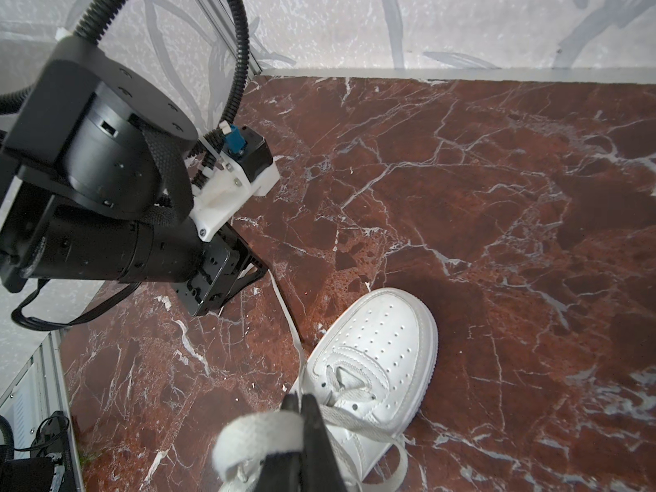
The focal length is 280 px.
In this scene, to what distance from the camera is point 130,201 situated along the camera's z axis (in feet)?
0.459

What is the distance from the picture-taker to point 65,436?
0.389 m

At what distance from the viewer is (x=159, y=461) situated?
0.316 m

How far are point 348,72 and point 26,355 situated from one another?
0.861 meters

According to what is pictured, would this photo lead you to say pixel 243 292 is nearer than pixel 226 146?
No

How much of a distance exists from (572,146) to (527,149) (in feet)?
0.107

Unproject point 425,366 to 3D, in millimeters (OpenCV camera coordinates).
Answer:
(74, 88, 226)

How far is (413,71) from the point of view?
0.434 meters

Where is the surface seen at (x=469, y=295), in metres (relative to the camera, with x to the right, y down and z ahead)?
(0.126, 0.043, 0.269)

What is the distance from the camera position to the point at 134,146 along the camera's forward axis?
0.126 metres

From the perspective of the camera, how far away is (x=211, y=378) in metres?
0.337

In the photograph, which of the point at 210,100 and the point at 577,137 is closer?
the point at 577,137

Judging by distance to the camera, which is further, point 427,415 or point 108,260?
point 427,415

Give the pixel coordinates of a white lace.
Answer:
[257,435]

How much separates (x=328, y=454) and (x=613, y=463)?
23.5 centimetres

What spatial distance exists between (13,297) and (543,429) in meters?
0.828

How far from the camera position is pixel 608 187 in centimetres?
26.5

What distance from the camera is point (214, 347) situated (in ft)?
1.170
